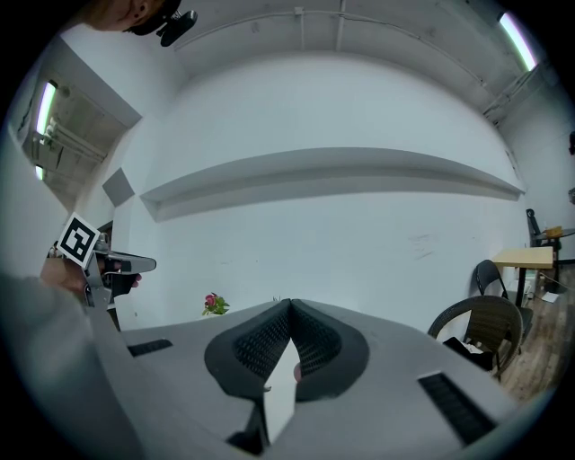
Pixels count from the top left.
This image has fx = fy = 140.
Please tell me the depth of the surface at x=255, y=272 as seen from the camera. Use a full sentence.
The distance from the camera to the surface at x=255, y=272 is 0.631 metres.
Find the distance between the surface at x=255, y=272 and the surface at x=175, y=246. Use a full sentence.
A straight line from the surface at x=255, y=272 to the surface at x=175, y=246 would be 0.543 metres long.
So how far away from us is the surface at x=175, y=246 in this picture? Use a full sentence.
The z-distance from the camera to the surface at x=175, y=246 is 0.682 metres.
Depth of the surface at x=223, y=119 from the viewer? Use a full sentence.
In camera coordinates, the surface at x=223, y=119 has a depth of 0.625 metres.
